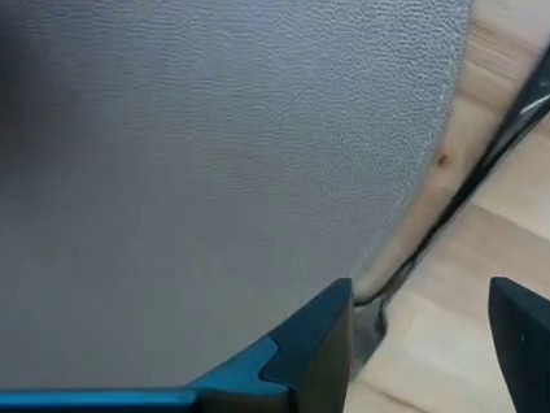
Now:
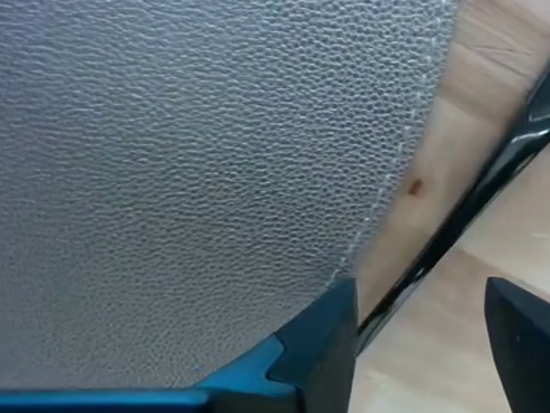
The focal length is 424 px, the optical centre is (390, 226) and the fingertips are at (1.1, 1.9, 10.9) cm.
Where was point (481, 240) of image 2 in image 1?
[491, 198]
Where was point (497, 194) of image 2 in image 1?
[500, 163]
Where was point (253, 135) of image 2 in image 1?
[330, 127]
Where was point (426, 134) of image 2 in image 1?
[447, 123]
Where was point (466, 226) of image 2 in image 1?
[477, 188]
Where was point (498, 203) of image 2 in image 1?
[501, 170]
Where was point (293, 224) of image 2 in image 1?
[360, 187]
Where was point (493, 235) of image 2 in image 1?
[499, 194]
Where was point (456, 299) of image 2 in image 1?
[476, 243]
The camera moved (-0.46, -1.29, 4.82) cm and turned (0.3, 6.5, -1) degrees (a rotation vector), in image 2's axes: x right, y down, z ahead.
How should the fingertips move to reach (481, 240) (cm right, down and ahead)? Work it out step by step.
In image 1: (491, 198)
Lens distortion: small
Without the rotation = (491, 198) rotated by (-0.3, -6.5, 1) degrees = (442, 202)
Disparity in x = 442 - 481 = -39 px
Pixels from centre = 442 - 390 = 52 px
Depth = (focal length * move right - pixels from centre * move ahead) / disparity = (424 * (-0.46) - 52 * 4.82) / (-39) = (-195.04 - 250.64) / (-39) = -445.68 / (-39) = 11.4 cm
Right of the camera = (x - centre x) * depth / focal length = (481 - 390) * 11.4 / 424 = 2.4 cm
Down from the camera = (y - centre y) * depth / focal length = (240 - 226) * 11.4 / 424 = 0.4 cm
Offset = (right, down, depth) - fingertips = (2.4, 0.4, 11.4) - (1.1, 1.9, 10.9) = (1.3, -1.5, 0.5) cm
If I closed now, would that point be between the fingertips? maybe
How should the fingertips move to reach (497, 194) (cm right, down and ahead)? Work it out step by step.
In image 1: (500, 163)
Lens distortion: small
Without the rotation = (500, 163) rotated by (-0.3, -6.5, 1) degrees = (451, 168)
Disparity in x = 451 - 497 = -46 px
Pixels from centre = 451 - 390 = 61 px
Depth = (focal length * move right - pixels from centre * move ahead) / disparity = (424 * (-0.46) - 61 * 4.82) / (-46) = (-195.04 - 294.02) / (-46) = -489.06 / (-46) = 10.6 cm
Right of the camera = (x - centre x) * depth / focal length = (497 - 390) * 10.6 / 424 = 2.7 cm
Down from the camera = (y - centre y) * depth / focal length = (194 - 226) * 10.6 / 424 = -0.8 cm
Offset = (right, down, depth) - fingertips = (2.7, -0.8, 10.6) - (1.1, 1.9, 10.9) = (1.6, -2.7, -0.3) cm
If I closed now, would that point be between the fingertips? no
